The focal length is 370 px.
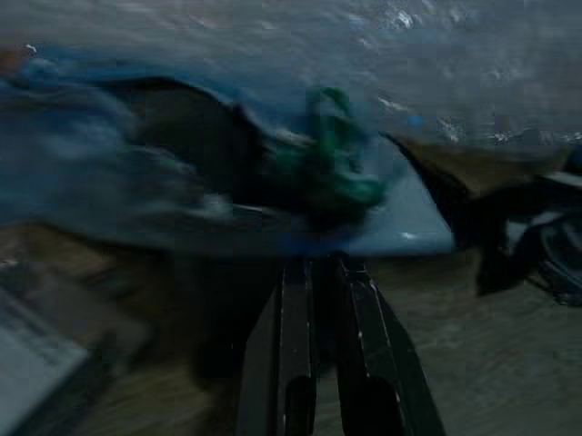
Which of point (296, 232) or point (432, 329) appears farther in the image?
point (432, 329)

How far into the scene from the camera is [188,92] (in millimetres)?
97

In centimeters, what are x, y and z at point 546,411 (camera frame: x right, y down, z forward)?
(10.4, 8.1, 15.4)

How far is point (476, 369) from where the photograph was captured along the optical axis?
165 millimetres

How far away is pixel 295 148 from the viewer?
0.307 ft

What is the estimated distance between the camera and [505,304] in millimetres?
187

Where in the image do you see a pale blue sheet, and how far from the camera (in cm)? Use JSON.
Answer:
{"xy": [400, 223], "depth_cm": 12.3}

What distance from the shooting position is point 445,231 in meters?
0.134

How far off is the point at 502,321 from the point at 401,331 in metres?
0.135

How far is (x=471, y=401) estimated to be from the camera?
15.5 centimetres

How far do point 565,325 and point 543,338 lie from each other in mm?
16

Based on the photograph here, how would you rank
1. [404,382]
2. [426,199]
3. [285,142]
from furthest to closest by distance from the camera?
[426,199], [285,142], [404,382]

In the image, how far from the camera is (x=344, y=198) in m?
0.096

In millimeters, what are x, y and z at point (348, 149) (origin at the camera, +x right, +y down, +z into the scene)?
(14, -18, 99)

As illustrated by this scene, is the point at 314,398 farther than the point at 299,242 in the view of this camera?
No

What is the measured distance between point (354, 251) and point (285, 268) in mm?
30

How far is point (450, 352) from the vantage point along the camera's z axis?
0.170 metres

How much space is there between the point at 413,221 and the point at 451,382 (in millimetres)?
82
